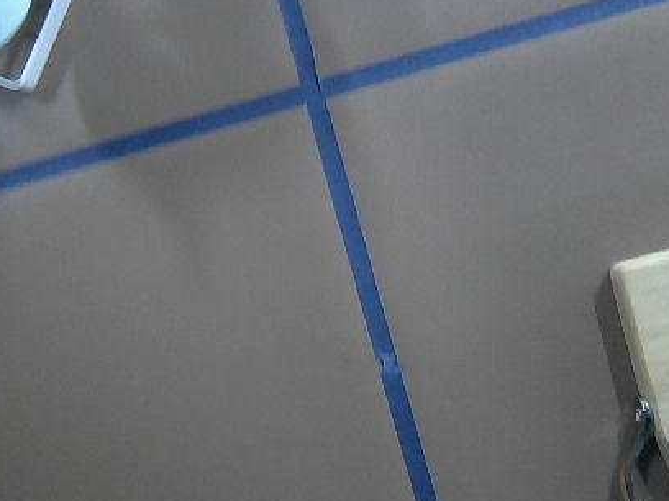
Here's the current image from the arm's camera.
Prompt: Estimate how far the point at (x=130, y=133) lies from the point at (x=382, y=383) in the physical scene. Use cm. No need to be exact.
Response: 17

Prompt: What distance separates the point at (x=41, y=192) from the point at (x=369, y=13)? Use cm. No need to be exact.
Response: 18

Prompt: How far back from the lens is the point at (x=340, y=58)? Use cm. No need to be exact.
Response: 36

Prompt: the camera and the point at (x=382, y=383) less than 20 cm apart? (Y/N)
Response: N

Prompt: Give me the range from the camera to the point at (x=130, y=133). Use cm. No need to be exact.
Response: 37

